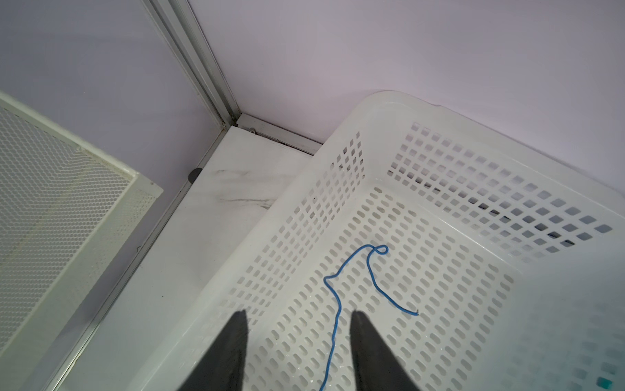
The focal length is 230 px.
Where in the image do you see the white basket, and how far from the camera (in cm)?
(370, 109), 22.3 cm

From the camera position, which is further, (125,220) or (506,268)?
(506,268)

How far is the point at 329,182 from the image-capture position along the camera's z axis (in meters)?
0.240

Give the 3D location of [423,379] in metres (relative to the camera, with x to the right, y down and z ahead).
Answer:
(0.106, 0.164, 0.230)

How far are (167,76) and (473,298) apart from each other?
0.430 m

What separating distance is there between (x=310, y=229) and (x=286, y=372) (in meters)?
0.139

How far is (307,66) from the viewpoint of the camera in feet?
0.825

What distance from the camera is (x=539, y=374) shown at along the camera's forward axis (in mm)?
191

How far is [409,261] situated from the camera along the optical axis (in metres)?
0.267

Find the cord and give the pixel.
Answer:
(339,306)

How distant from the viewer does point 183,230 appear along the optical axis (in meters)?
0.309

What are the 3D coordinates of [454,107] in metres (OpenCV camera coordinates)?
(0.127, -0.074, 0.213)

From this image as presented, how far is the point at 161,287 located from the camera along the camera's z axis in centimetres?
28.8

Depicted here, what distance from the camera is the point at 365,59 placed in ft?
0.701

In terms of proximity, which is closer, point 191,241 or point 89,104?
point 89,104

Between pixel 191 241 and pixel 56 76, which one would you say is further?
pixel 191 241

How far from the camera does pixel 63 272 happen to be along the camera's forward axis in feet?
0.350

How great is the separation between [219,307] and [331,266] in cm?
12.9

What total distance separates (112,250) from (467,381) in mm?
317
